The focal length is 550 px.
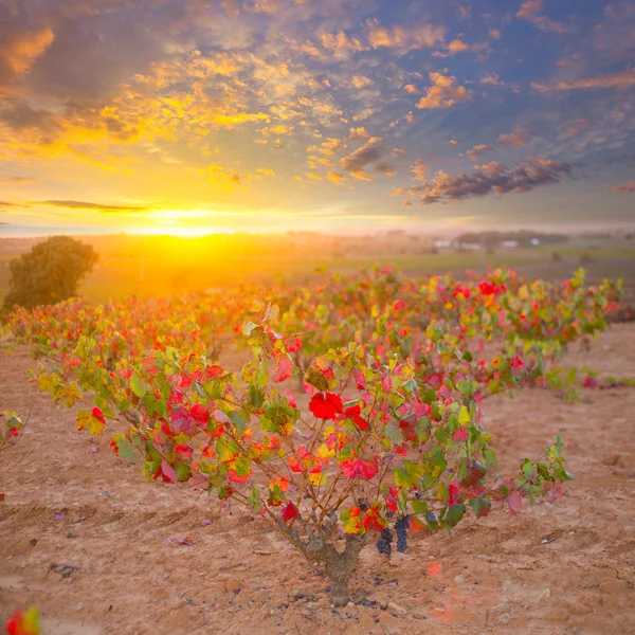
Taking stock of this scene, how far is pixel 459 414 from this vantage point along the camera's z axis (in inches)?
118

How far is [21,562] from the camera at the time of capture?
3.98 metres

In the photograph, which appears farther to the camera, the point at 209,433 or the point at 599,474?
the point at 599,474

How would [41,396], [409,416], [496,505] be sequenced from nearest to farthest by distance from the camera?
[409,416] → [496,505] → [41,396]

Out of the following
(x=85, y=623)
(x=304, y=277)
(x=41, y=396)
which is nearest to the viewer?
(x=85, y=623)

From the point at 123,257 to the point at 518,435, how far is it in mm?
7763

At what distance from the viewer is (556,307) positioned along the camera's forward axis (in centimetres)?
1095

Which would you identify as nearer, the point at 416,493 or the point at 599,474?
the point at 416,493

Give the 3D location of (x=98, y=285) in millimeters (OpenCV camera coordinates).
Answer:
(-4119, -608, 10422)

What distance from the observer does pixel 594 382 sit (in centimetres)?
890

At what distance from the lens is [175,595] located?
360cm

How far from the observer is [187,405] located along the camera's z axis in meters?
3.32

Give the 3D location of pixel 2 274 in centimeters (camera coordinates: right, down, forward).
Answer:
(-476, -65, 835)

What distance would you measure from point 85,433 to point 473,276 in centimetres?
1195

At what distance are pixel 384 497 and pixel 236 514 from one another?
6.25 feet

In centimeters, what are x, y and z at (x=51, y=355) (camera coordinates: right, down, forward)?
(-340, 48, 705)

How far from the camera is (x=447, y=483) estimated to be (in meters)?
3.25

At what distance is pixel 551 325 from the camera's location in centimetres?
1011

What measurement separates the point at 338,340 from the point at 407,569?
16.0ft

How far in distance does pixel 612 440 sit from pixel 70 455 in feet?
20.6

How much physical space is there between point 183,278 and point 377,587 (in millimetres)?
10631

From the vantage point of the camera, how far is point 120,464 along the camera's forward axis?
18.8ft

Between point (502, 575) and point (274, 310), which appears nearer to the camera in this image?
point (274, 310)
